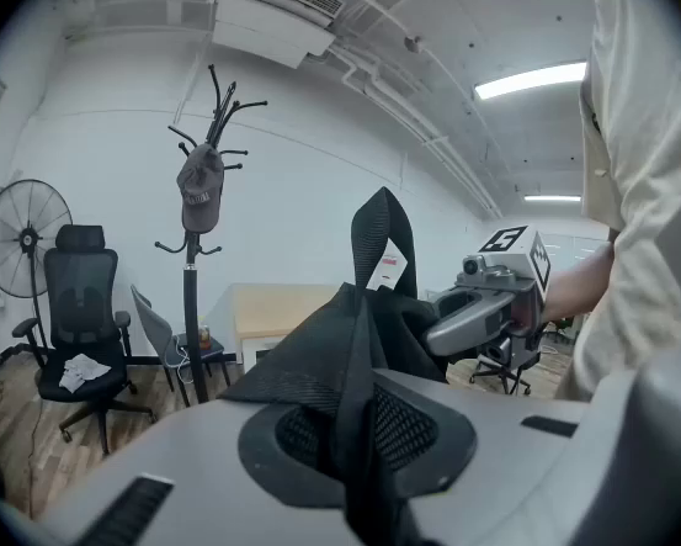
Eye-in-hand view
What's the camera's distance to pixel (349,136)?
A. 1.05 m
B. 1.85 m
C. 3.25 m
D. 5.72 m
B. 1.85 m
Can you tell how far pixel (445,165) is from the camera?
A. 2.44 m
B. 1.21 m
A. 2.44 m
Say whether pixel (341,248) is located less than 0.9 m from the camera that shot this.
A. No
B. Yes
A. No
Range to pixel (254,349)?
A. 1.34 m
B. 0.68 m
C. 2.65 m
B. 0.68 m
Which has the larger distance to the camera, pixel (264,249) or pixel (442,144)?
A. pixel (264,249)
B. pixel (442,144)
B. pixel (442,144)
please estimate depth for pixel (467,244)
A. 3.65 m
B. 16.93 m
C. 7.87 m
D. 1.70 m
A. 3.65 m
